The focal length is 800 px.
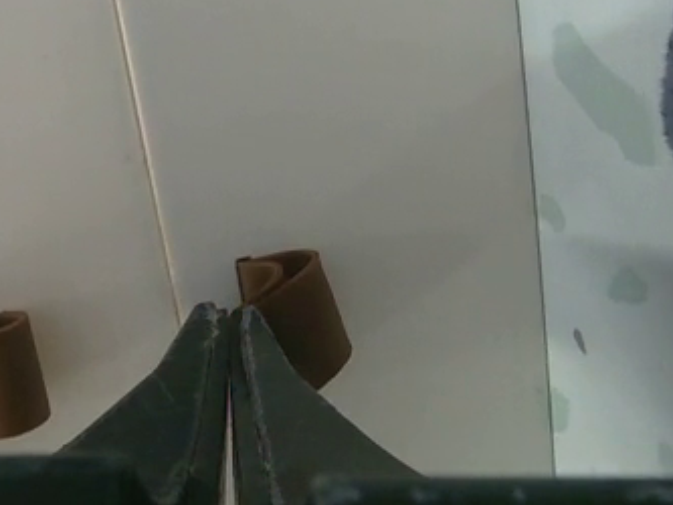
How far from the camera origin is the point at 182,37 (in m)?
0.142

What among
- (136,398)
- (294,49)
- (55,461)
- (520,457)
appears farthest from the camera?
(520,457)

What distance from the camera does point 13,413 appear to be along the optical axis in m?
0.139

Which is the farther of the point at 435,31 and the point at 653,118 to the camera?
the point at 435,31

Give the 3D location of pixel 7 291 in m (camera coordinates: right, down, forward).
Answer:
(-0.062, 0.007, 0.143)

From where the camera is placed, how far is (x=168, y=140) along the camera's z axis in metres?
0.145

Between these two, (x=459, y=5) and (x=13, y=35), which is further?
(x=459, y=5)

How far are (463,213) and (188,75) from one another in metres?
0.063

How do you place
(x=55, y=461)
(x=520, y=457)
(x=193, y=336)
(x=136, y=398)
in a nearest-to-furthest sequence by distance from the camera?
1. (x=55, y=461)
2. (x=136, y=398)
3. (x=193, y=336)
4. (x=520, y=457)

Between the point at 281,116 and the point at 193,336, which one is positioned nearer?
the point at 193,336

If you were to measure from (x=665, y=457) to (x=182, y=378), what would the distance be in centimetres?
9.2

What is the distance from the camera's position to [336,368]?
15.4 cm

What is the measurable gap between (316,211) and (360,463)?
8.3cm

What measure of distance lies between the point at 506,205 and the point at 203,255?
0.064 m

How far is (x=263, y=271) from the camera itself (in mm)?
151

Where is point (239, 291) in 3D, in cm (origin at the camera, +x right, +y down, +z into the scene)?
(-1.9, 0.8, 15.7)

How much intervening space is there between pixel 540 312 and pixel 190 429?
11.2 centimetres

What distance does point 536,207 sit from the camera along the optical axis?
17.1 cm

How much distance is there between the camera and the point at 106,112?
141 millimetres

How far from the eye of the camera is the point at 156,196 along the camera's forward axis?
5.81 inches

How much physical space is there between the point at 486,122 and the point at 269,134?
1.77 inches

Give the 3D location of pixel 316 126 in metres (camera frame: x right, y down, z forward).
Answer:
(-0.004, -0.025, 0.154)

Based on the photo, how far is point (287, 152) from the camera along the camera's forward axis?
0.504 ft
